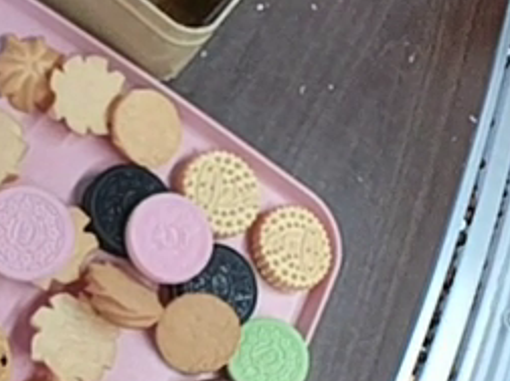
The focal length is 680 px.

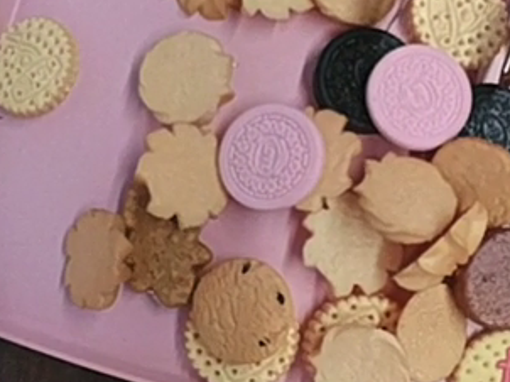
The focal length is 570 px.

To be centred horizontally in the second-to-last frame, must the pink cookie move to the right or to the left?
Right.
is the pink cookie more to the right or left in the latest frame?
Right.
